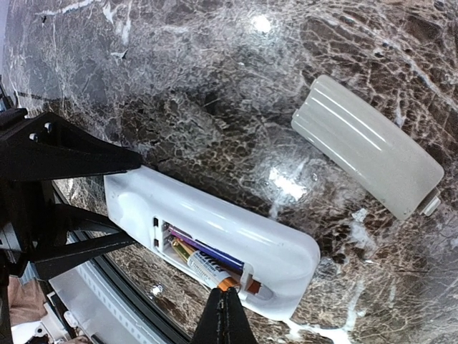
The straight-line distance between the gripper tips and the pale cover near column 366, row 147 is 3 inches.
